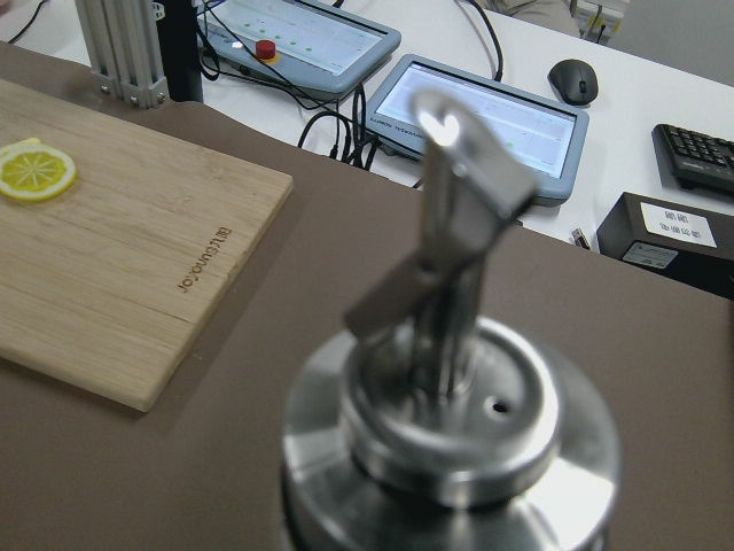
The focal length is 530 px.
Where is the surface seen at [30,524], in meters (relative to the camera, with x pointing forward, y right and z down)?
(0.296, -0.190, 0.140)

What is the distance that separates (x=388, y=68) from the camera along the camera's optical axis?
833 millimetres

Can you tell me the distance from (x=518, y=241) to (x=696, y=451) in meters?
0.22

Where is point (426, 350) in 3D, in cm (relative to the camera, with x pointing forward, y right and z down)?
(15.6, 1.7, 2.3)

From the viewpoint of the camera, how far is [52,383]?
1.141 ft

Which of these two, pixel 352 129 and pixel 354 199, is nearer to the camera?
pixel 354 199

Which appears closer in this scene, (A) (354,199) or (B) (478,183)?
(B) (478,183)

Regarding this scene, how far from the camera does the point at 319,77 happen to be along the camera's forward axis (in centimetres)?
74.3

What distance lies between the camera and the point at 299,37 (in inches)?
31.92

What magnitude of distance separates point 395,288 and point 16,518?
0.29 m

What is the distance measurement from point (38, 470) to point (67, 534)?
4.4cm

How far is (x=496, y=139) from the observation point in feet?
0.41

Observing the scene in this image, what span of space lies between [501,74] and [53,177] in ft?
2.24

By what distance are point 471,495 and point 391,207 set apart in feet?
1.21

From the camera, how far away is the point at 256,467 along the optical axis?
0.33 meters

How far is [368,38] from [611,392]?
650 mm

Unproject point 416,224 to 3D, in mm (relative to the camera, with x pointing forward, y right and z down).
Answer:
(488, 45, -45)

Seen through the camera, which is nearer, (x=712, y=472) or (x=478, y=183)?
(x=478, y=183)

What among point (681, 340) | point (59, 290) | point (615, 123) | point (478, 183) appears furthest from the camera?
point (615, 123)

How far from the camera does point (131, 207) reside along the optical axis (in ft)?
1.41

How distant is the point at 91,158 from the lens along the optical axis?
457mm

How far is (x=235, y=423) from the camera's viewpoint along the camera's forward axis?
349mm

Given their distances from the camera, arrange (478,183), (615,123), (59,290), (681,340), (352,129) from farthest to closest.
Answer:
(615,123), (352,129), (681,340), (59,290), (478,183)
